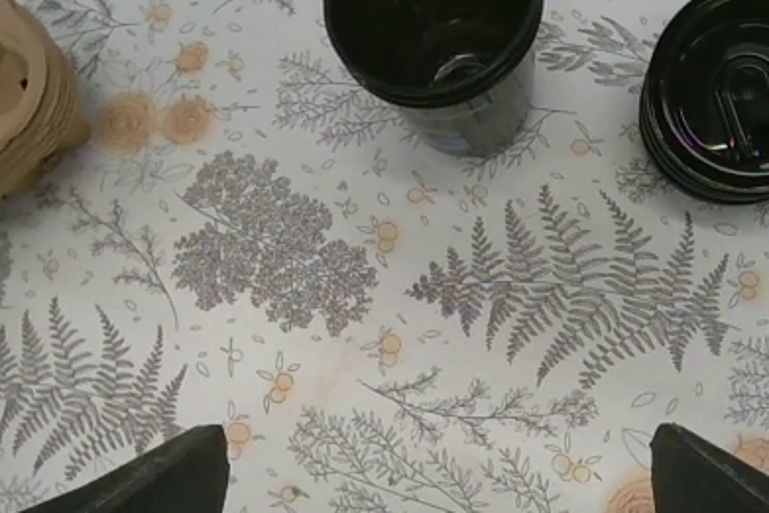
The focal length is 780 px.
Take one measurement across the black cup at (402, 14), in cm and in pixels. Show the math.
Real size ≈ 8.7 cm
Opposite edges: (325, 4), (536, 32)
Size in the image = √((536 − 325)² + (32 − 4)²) = 213 px
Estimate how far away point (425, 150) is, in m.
0.411
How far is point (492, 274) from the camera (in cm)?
39.4
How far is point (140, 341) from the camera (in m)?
0.430
